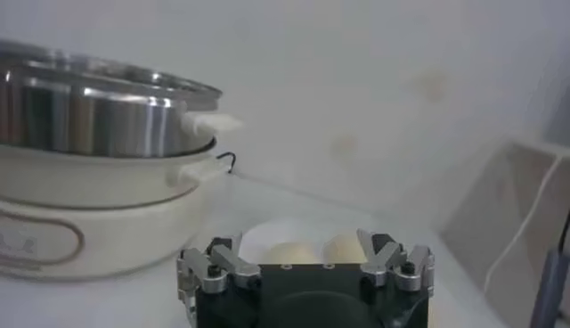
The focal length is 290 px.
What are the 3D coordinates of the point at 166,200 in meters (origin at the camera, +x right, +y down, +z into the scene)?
(-0.144, 0.036, 0.349)

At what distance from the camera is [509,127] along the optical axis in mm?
635

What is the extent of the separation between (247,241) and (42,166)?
0.840ft

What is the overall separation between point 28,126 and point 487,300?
2.189 feet

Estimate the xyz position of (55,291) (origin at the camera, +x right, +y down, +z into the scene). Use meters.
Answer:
(-0.239, 0.126, 0.299)

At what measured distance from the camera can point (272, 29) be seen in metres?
0.678

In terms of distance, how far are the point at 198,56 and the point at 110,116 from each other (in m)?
0.504

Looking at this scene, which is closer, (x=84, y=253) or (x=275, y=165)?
(x=84, y=253)

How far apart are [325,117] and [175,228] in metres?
0.440

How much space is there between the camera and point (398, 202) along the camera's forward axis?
2.341 ft

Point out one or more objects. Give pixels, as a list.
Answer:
- steamed baozi (289, 252)

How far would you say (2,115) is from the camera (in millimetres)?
246

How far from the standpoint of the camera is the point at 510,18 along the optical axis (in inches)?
23.36

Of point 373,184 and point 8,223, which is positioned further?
point 373,184

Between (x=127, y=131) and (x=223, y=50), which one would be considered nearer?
(x=127, y=131)

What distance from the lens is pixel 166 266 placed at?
14.75 inches

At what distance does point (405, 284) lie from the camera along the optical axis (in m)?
0.145

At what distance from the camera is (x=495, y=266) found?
615mm
